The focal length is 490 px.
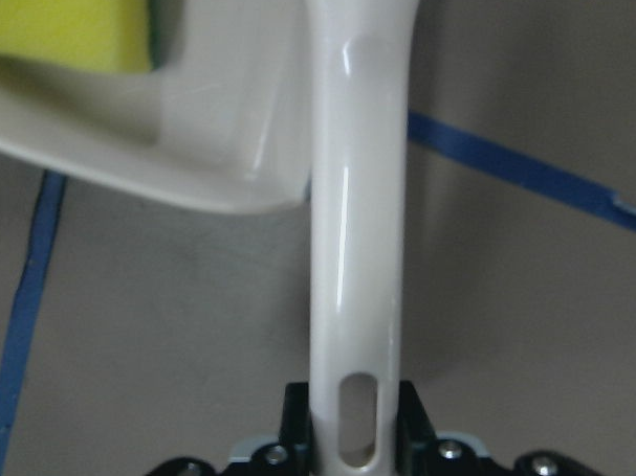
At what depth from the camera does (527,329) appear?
170 millimetres

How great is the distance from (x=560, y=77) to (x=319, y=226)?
0.297ft

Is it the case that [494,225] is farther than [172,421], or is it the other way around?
[172,421]

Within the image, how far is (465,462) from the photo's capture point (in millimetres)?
109

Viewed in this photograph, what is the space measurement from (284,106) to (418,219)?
5.7 cm

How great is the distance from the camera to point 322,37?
0.381ft

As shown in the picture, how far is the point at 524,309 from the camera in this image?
0.552 feet

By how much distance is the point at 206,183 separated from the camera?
0.163 meters

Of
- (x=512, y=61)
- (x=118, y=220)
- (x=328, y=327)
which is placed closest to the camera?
(x=328, y=327)

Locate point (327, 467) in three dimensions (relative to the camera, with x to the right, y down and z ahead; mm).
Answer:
(2, 60, 128)

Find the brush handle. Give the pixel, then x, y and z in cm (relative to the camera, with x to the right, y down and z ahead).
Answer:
(354, 247), at (0.9, 0.2, 12.1)

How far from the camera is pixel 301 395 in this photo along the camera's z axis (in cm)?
14.6

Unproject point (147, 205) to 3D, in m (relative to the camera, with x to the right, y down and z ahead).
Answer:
(-0.060, -0.011, 0.169)

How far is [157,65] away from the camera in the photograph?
15.6 cm

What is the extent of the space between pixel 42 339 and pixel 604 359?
0.677ft

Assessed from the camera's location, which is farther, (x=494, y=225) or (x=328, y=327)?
(x=494, y=225)

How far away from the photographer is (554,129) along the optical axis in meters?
0.153

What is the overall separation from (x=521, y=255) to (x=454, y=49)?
0.070m
